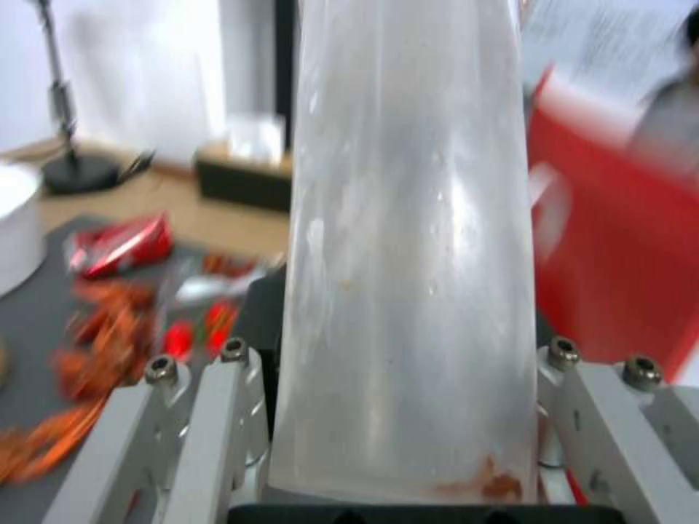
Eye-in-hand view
Q1. Looking at this photo, what's the depth of the bag @ column 619, row 248? Roughly is fine.
A1. I'd say 0.20 m.

Q2. Checking: how far is point column 657, row 308 from my camera right now? Roughly is fine.
A2. Around 0.18 m.

Q3. Distance of point column 164, row 279 from the lens? Roughly is fine.
A3. Depth: 0.47 m.

Q4. What's the distance from my viewpoint to point column 660, row 227? Roughly is fine.
A4. I'd say 0.18 m.

Q5. Tell me how far it is between the bag @ column 619, row 248 and point column 136, row 92. Roughly is fine.
A5. They're about 0.97 m apart.

